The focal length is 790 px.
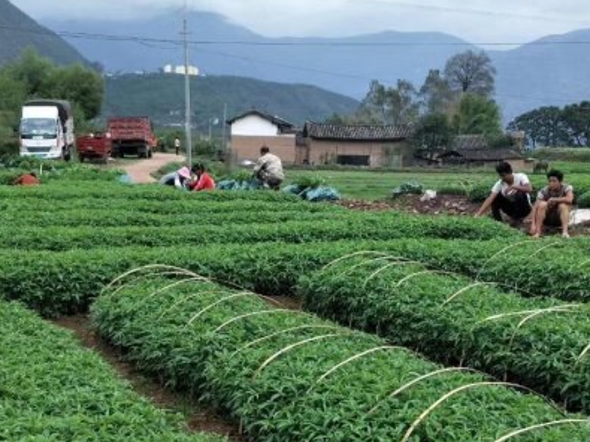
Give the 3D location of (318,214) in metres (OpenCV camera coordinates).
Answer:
(0.47, -0.12, 15.71)

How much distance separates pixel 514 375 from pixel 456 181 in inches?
1046

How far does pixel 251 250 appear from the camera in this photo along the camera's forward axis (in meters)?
11.6

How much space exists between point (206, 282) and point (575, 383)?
440cm

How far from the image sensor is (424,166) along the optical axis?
181ft

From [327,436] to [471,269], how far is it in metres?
6.54

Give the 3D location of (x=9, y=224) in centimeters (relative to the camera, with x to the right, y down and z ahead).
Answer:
(-479, 7, 1330)

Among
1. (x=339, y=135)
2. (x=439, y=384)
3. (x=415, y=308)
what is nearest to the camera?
(x=439, y=384)

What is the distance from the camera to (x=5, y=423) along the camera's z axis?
5.00m

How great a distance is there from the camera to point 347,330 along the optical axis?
7.53 m

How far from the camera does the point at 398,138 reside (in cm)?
6270

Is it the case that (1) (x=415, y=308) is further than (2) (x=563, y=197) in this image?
No

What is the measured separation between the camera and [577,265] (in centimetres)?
1022

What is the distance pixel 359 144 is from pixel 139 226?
49.1 metres

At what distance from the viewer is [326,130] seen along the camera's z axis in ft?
209

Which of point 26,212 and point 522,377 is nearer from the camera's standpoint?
point 522,377

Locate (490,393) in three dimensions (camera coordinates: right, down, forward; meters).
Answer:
(1.44, 1.27, 5.78)

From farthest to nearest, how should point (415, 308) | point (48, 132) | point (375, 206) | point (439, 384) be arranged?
point (48, 132) → point (375, 206) → point (415, 308) → point (439, 384)

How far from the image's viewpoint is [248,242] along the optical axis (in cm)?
1282

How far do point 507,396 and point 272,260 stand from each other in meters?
6.02

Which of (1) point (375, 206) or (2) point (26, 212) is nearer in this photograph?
(2) point (26, 212)

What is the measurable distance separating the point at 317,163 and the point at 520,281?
1943 inches

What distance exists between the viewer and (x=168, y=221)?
570 inches
